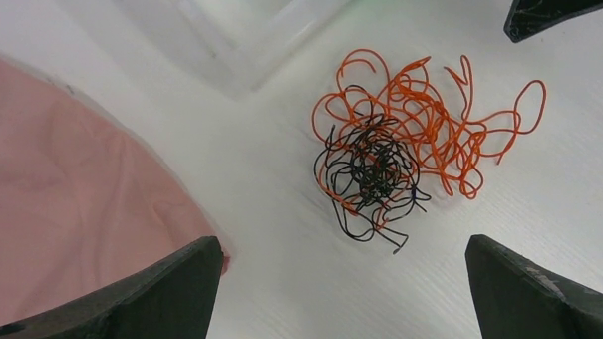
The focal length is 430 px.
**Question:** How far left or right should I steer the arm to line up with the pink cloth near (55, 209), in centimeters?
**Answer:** left by 22.1 centimeters

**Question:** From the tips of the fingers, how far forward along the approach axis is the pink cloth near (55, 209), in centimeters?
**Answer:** around 11.5 centimeters

